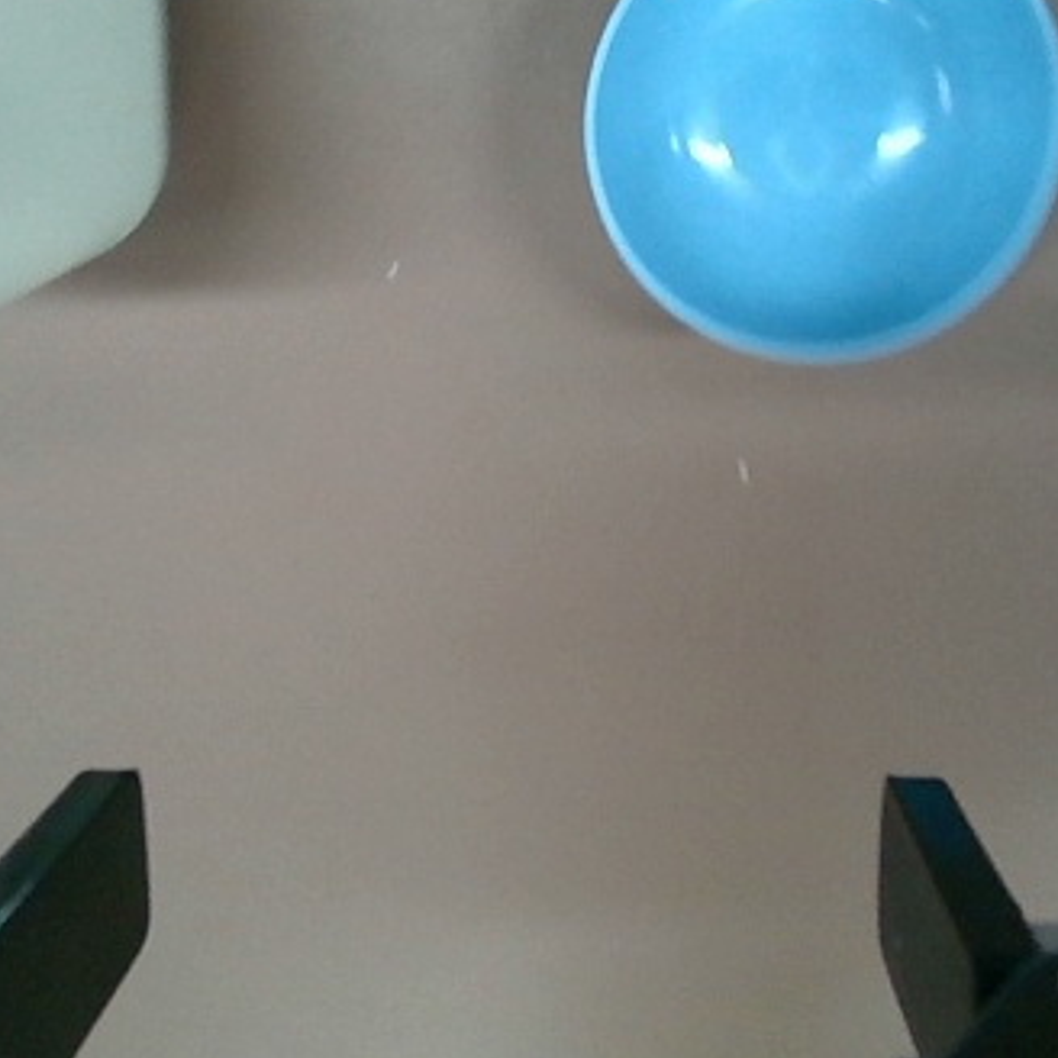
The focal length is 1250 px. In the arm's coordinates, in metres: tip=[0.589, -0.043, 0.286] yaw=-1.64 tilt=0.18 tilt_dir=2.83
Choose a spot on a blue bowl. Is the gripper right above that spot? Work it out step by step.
Blue bowl: pixel (827, 88)
Going straight down, the gripper lands at: (594, 352)
Offset right in the image ≈ 0.074 m
Offset up in the image ≈ 0.088 m
Image right, in the arm's axes = (cos(yaw), sin(yaw)) = (cos(-1.64), sin(-1.64)) = (-0.069, -0.998)
Image up, in the arm's axes = (-sin(yaw), cos(yaw)) = (0.998, -0.069)
Move = offset right * image right + offset up * image up = 0.074 * (-0.069, -0.998) + 0.088 * (0.998, -0.069) = (0.083, -0.080) m
Target = tip + move = (0.589, -0.043) + (0.083, -0.080) = (0.672, -0.123) m
Length of the move = sqrt(0.083^2 + (-0.080)^2) = 0.115 m
Lined up (within 0.02 m)? 0.115 >= 0.02, so no
